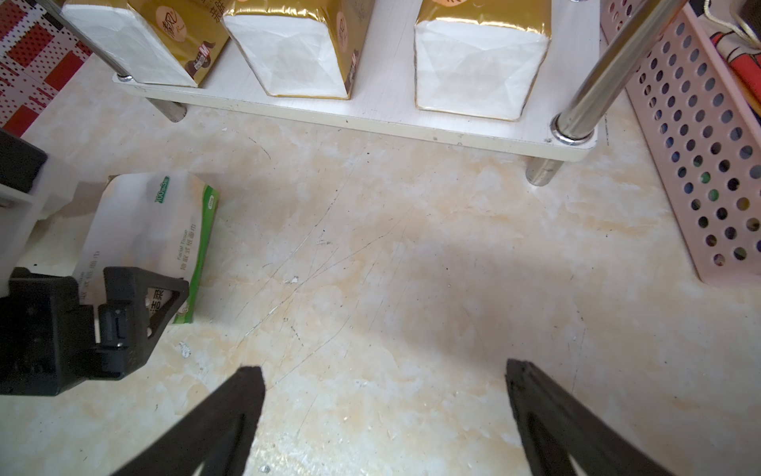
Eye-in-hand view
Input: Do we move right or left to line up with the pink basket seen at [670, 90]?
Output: right
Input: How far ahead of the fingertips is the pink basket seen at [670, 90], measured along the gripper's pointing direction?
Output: 209 mm
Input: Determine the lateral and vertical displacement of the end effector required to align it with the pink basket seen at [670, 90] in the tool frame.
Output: right 258 mm; up 90 mm
